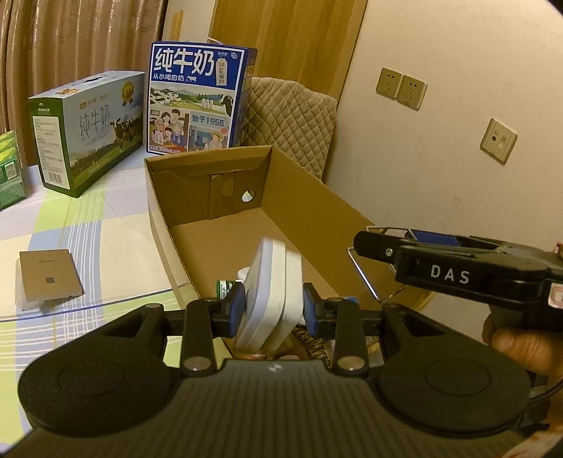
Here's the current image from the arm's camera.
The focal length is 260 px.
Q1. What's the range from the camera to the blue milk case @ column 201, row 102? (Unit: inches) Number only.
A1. 19.8

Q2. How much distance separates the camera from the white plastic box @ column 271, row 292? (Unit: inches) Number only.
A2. 5.0

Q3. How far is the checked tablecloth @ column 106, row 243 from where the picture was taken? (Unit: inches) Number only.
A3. 13.8

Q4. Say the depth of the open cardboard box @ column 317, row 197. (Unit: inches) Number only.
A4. 14.4

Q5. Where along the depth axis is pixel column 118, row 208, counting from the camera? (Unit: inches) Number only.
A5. 16.4

